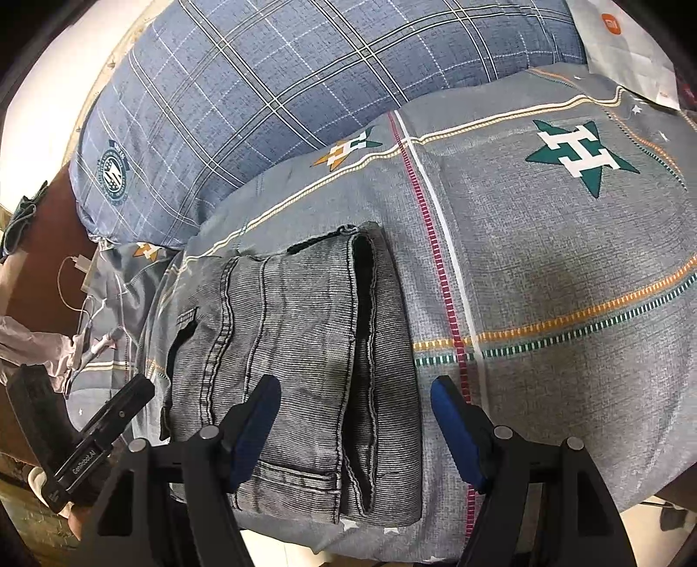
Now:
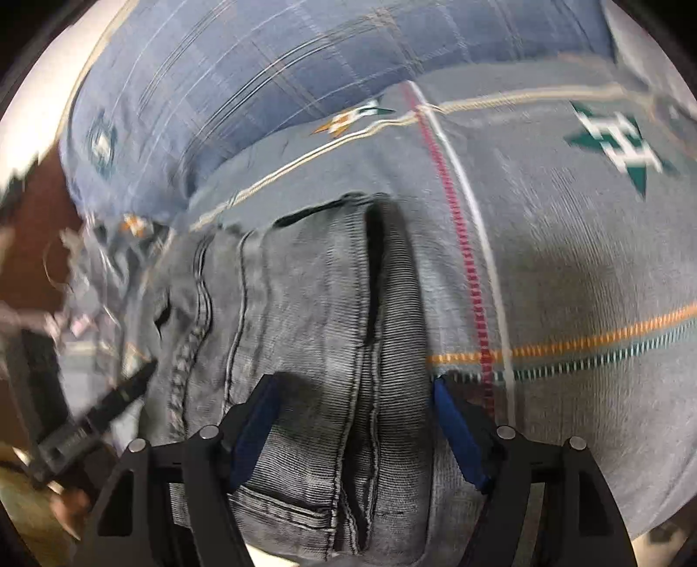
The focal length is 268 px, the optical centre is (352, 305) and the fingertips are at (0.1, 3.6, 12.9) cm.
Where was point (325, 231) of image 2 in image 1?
[326, 256]
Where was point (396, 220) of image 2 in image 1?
[381, 243]
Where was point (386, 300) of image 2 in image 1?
[375, 304]
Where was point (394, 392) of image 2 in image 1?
[385, 372]
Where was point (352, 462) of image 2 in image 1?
[353, 433]
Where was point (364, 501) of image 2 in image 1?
[367, 465]
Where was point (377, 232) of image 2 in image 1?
[366, 253]
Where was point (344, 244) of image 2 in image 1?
[340, 265]
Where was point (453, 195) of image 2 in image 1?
[428, 218]
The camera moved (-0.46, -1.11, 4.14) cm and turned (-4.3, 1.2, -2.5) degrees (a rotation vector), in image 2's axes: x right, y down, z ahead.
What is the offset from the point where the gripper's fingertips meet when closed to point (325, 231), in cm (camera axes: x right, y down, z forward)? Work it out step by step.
Same point in image 1: (326, 256)
Lens distortion: small
Corrected for the turn = (326, 256) rotated by (4.3, -1.2, 2.5) degrees = (322, 234)
Shift in x = 322 - 325 = -3 px, too small to triangulate
Estimated depth ≈ 15.9 cm
Right of the camera = (x - centre x) · depth / focal length = (325 - 352) · 15.9 / 268 = -1.6 cm
Down from the camera = (y - centre y) · depth / focal length = (231 - 305) · 15.9 / 268 = -4.4 cm
From the fingertips = (right, down, depth) - fingertips = (-1.6, -4.4, 15.9) - (0.1, 3.6, 12.9) = (-1.7, -8.0, 3.0) cm
Between the fingers? no
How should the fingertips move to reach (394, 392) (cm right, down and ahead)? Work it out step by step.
Same point in image 1: (385, 372)
Lens distortion: small
Corrected for the turn = (385, 372) rotated by (4.3, -1.2, 2.5) degrees = (376, 352)
Shift in y = 352 - 392 = -40 px
Pixels from centre = 352 - 305 = 47 px
Depth = (focal length · move down - pixels from centre · move ahead) / shift = (268 · (-1.11) - 47 · 4.14) / (-40) = (-297.48 - 194.58) / (-40) = -492.06 / (-40) = 12.3 cm
Right of the camera ≈ 2.0 cm
Down from the camera ≈ 4.2 cm
From the fingertips = (right, down, depth) - fingertips = (2.0, 4.2, 12.3) - (0.1, 3.6, 12.9) = (1.9, 0.6, -0.6) cm
Between the fingers? yes
